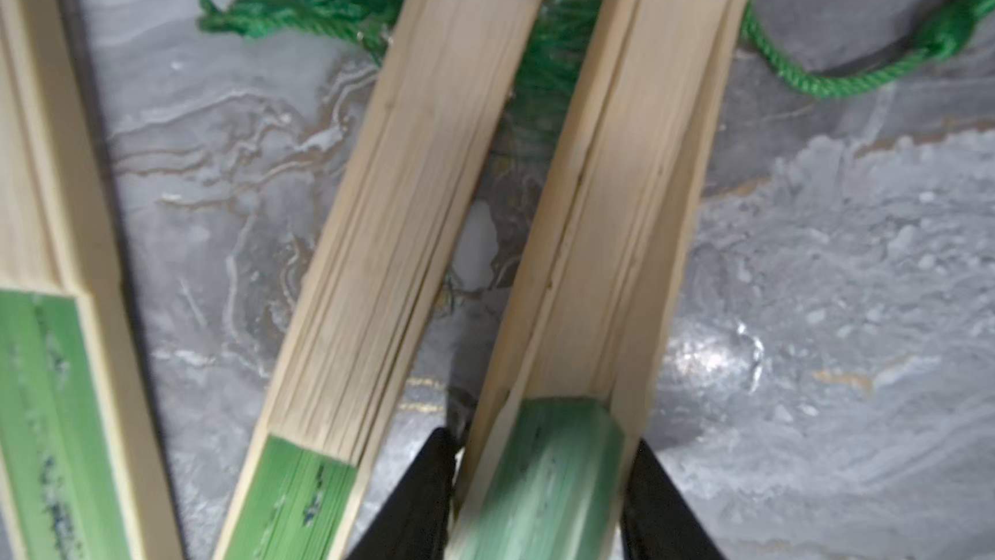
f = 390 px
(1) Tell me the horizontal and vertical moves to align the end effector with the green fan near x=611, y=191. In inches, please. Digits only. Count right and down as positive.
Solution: 0.5, -2.5
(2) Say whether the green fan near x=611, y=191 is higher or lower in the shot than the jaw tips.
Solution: higher
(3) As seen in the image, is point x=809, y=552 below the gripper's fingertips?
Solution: yes
